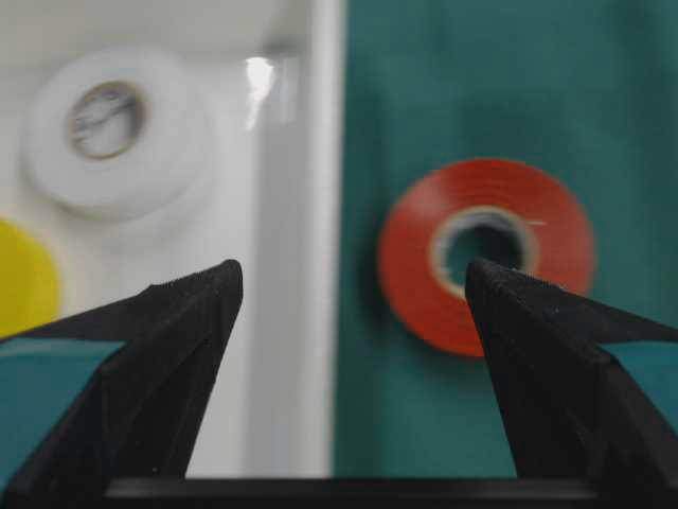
Pixel <596, 337> and pixel <452, 455> differ in depth, and the closer of them is pixel <596, 337>.
Pixel <465, 456> and pixel <268, 116> differ in depth, and the closer of them is pixel <465, 456>.
The 3D distance between pixel <29, 305> and pixel <268, 116> comes to 5 inches.
From where the picture was taken, pixel <446, 300> is about 9 inches away.
